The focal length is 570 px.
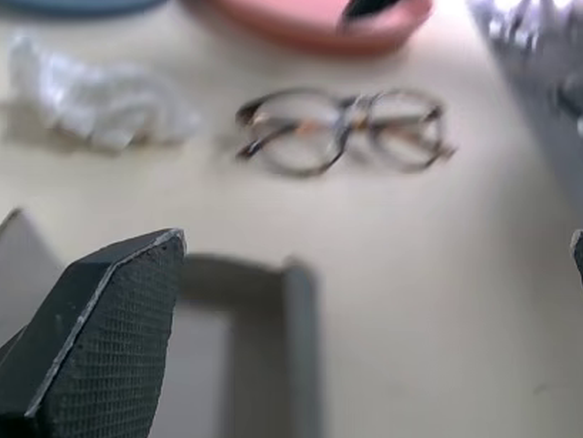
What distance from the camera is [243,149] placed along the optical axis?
0.302 m

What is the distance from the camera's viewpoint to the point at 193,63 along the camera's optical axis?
14.08 inches

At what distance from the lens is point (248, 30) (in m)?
0.406

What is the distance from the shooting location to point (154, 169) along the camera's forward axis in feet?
0.918

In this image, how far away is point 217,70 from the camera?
0.356 m

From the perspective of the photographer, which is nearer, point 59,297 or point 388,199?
point 59,297

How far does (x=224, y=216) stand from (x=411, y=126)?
0.479ft

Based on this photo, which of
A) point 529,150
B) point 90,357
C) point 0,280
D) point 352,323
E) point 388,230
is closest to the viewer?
point 90,357

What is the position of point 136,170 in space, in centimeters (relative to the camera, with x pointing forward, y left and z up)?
(27.7, 7.5, 2.4)

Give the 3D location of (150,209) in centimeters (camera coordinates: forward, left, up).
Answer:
(25.9, 6.4, 0.5)

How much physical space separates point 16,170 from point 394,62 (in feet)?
0.874

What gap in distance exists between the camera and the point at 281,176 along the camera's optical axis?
0.291m

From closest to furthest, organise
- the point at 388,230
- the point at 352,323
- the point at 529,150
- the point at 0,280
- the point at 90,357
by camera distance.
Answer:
1. the point at 90,357
2. the point at 0,280
3. the point at 352,323
4. the point at 388,230
5. the point at 529,150

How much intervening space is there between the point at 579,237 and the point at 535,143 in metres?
0.286

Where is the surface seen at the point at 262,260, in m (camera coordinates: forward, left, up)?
(0.245, 0.012, -0.018)

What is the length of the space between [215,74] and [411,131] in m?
0.127

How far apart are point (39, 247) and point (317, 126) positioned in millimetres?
175

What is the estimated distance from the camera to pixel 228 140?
30.6cm

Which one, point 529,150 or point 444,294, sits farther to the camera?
point 529,150

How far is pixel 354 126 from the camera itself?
1.099ft

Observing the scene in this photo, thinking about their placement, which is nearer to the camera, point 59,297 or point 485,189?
point 59,297

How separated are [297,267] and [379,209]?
99 mm

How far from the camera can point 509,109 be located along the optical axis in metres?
0.388
